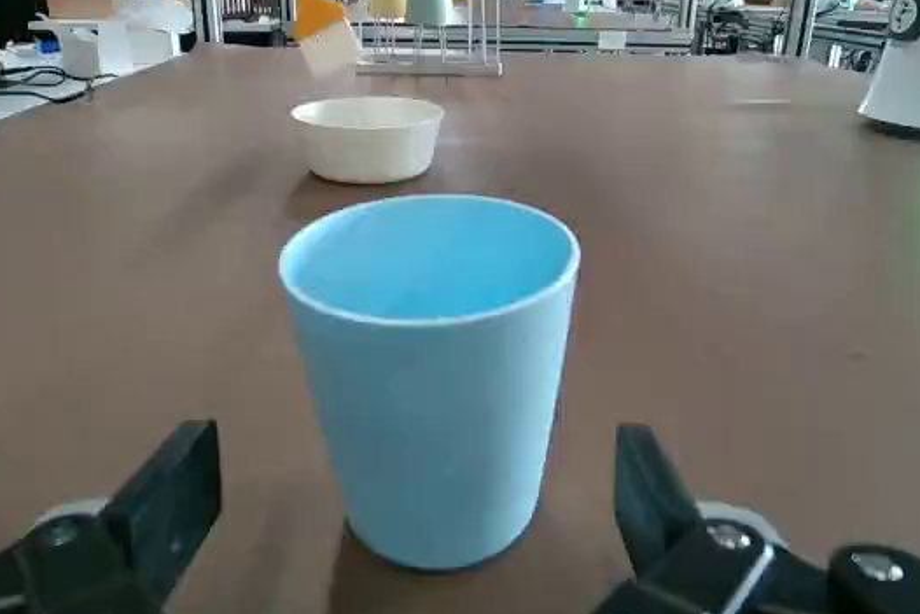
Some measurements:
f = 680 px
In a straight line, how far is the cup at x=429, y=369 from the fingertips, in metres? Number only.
0.015

